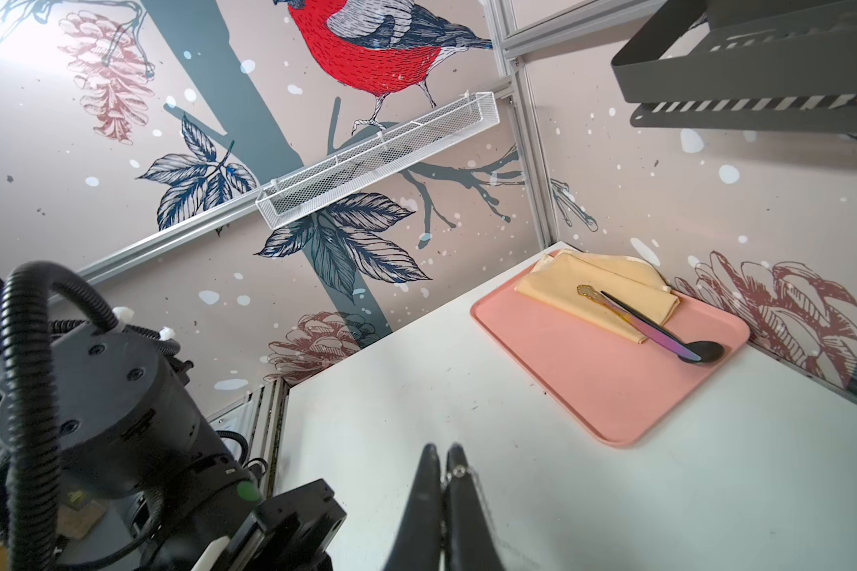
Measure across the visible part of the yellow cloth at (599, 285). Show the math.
True span ≈ 26.9 cm
Opposite edges: (541, 260), (670, 315)
Span in pixels = √((670 - 541)² + (315 - 260)²) = 140 px
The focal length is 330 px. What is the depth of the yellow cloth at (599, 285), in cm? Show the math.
Depth = focal length × true span / span in pixels = 330 × 26.9 / 140 = 63.4 cm
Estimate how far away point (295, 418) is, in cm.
65.4
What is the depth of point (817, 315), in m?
0.387
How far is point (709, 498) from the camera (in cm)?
33.7
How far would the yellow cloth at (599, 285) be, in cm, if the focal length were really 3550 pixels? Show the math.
Depth = focal length × true span / span in pixels = 3550 × 26.9 / 140 = 682.1 cm
